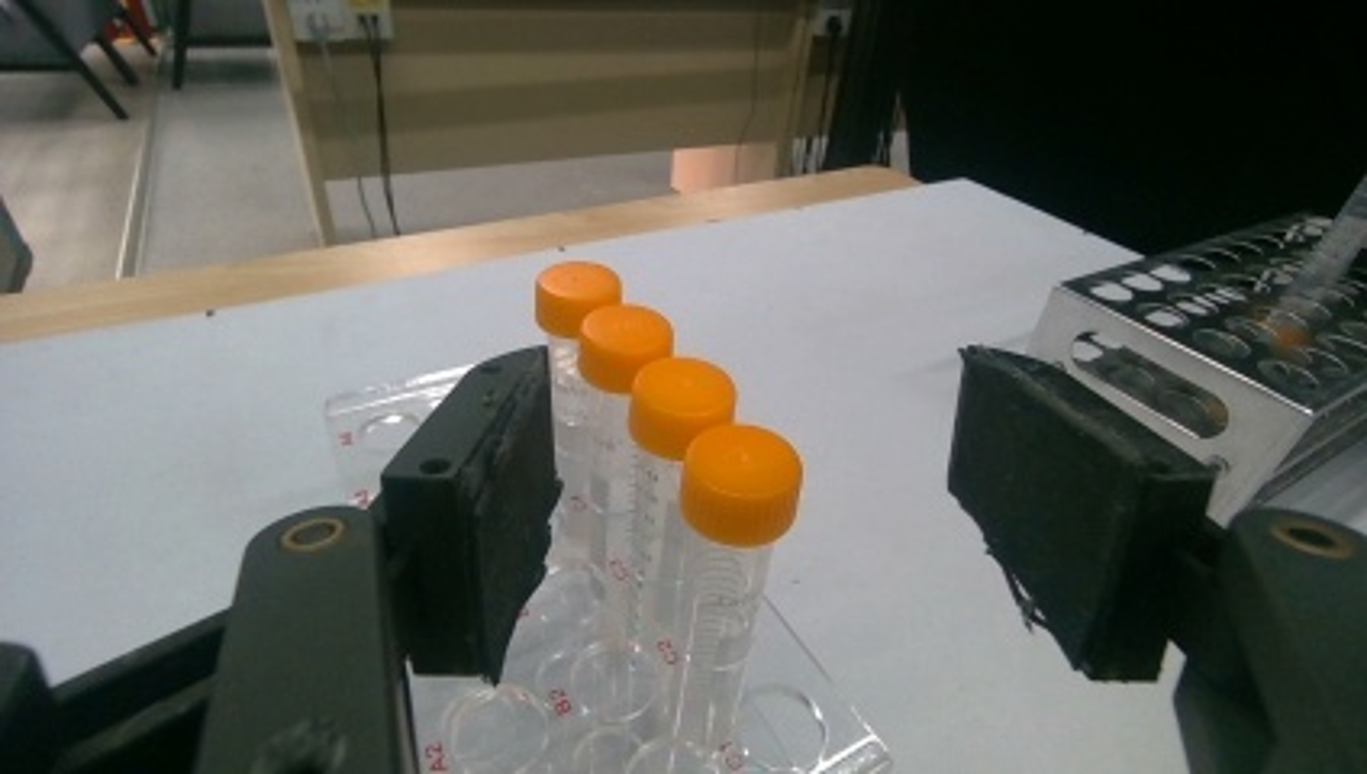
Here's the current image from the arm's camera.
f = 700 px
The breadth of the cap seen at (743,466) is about 2 centimeters.
